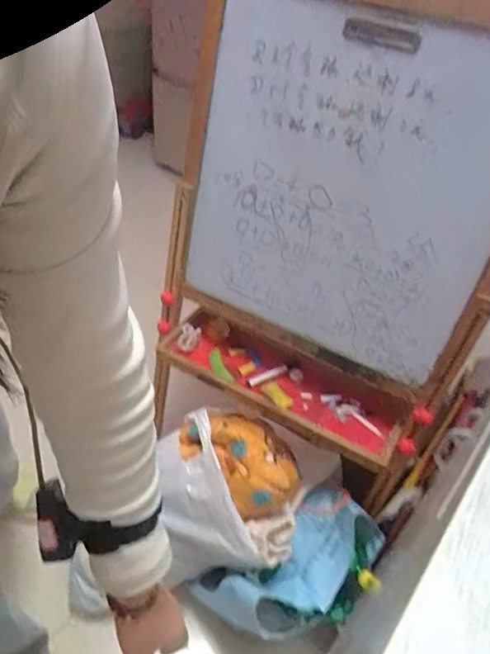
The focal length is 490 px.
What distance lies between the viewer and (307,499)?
44.63 inches

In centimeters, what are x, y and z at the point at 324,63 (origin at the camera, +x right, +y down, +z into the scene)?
(13.4, -44.2, 82.7)

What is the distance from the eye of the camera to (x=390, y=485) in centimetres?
102.4

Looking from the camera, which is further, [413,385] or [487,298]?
[413,385]

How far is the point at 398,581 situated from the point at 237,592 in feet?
1.057

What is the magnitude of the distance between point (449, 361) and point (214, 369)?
50.0cm

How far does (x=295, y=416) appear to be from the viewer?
1.014 m

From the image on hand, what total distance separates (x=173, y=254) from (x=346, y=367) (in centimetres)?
44.7

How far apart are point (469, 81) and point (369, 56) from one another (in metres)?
0.169

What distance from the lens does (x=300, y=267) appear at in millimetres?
979

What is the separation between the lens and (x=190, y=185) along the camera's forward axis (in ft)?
3.375

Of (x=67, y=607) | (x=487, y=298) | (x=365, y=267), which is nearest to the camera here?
(x=487, y=298)

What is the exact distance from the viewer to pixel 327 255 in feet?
3.101

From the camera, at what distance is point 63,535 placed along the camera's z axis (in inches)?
17.60

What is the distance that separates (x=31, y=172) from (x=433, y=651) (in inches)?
13.03

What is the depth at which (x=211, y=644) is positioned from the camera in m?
1.077

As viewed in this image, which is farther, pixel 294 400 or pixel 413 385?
pixel 294 400

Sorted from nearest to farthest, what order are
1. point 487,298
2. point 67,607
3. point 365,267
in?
point 487,298, point 365,267, point 67,607

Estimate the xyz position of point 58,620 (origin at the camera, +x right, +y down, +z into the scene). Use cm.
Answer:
(-39.9, 62.9, 105.8)

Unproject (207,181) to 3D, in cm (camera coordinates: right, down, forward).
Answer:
(-7.7, -29.9, 101.1)

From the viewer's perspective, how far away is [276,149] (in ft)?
3.004

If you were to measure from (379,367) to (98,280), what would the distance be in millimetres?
746
